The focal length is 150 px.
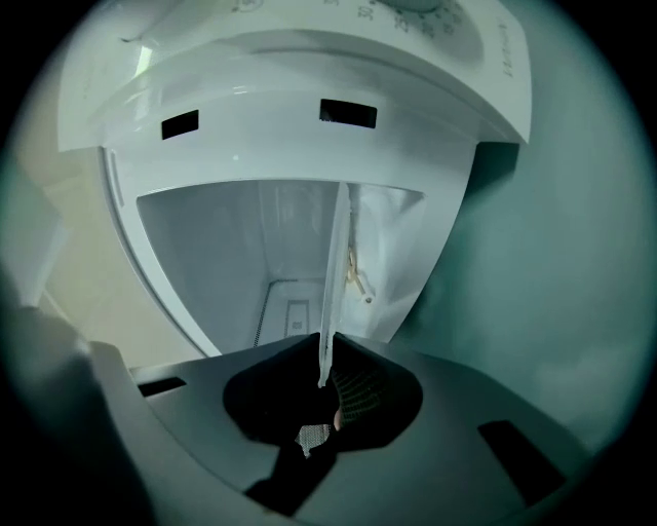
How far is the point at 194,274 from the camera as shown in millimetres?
117

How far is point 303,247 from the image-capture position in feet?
1.238

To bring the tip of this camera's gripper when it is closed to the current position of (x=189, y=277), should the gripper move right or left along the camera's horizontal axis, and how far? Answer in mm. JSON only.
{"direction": "left", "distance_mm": 117}

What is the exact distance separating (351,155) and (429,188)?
1.82 inches

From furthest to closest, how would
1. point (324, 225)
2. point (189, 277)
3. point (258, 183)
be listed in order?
point (324, 225) > point (258, 183) > point (189, 277)

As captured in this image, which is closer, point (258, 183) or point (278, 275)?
point (258, 183)

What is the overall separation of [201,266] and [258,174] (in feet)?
0.411

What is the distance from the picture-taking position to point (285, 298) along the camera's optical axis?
0.384 m

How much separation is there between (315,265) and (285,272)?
84mm

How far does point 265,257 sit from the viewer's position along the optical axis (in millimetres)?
367

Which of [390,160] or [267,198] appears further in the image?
[267,198]

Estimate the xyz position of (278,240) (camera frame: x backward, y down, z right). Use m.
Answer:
(-0.357, -0.042, -0.120)

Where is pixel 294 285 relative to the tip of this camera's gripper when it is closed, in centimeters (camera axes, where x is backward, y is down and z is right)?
(-30.6, 2.0, -8.8)

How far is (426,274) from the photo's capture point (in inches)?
4.23

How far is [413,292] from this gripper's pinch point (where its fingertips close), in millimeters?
82

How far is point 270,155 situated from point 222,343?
0.683 feet

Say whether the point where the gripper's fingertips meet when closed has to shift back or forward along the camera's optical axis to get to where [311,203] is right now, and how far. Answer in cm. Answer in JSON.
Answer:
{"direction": "forward", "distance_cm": 21.5}

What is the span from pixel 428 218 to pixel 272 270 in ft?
1.265

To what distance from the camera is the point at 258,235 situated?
317mm

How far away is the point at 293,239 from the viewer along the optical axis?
36.3 centimetres

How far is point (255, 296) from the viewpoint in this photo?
1.006ft

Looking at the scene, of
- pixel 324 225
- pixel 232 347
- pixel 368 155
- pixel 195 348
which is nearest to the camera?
pixel 368 155

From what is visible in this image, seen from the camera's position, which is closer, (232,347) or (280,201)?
(232,347)

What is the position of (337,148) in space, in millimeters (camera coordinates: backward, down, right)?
(-59, -48, 4)

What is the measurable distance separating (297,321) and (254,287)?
12.6 cm

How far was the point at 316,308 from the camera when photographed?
375 millimetres

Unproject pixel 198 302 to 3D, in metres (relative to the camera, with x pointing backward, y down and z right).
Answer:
(-0.121, 0.043, -0.126)
